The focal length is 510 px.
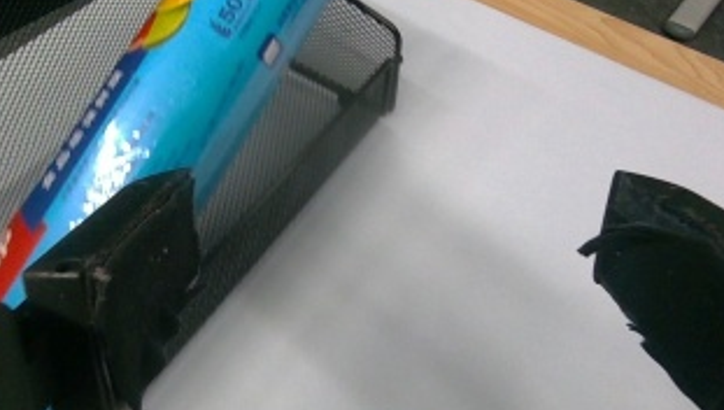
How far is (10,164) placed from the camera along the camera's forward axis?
0.300m

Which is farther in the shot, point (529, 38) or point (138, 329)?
point (529, 38)

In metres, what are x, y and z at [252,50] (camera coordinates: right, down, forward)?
(-0.042, -0.059, 0.188)

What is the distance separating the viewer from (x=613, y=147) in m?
0.305

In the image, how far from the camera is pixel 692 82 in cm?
35.2

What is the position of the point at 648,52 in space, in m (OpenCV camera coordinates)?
(0.210, -0.112, 0.370)

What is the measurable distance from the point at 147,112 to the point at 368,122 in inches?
5.69

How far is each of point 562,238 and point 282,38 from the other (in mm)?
181

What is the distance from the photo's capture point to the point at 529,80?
0.332 m

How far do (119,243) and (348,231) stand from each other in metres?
0.212

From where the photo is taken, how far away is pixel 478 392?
238mm

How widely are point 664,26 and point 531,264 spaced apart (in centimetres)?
123.2

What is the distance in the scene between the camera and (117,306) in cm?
6.7

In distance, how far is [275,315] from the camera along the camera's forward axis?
0.255 meters

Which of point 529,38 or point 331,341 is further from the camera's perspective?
point 529,38

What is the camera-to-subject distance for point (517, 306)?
0.845 feet

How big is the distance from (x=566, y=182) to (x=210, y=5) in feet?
0.707

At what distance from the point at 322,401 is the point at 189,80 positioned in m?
0.153

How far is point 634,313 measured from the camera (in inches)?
3.48

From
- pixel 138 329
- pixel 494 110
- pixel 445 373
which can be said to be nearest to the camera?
pixel 138 329

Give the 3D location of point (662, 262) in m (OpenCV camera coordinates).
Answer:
(0.047, 0.009, 0.081)

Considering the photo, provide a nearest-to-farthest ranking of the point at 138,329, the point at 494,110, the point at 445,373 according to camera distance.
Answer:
the point at 138,329, the point at 445,373, the point at 494,110
